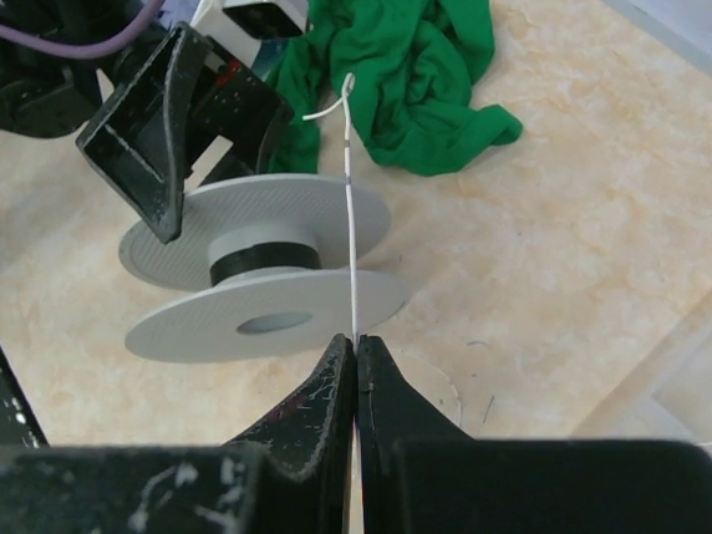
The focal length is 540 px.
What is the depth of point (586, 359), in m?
0.445
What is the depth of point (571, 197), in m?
0.492
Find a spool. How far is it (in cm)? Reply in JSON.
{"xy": [259, 252], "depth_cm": 35.3}
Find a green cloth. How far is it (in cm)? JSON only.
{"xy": [402, 24], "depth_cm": 51.4}
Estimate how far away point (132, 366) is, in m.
0.508
